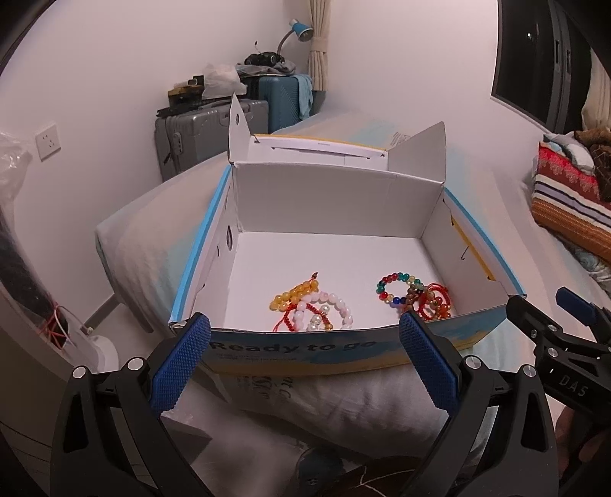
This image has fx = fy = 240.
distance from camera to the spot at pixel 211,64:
643 millimeters
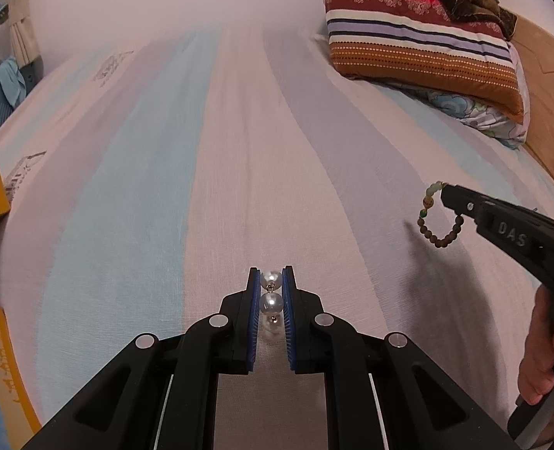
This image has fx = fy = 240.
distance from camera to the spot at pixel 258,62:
532 millimeters
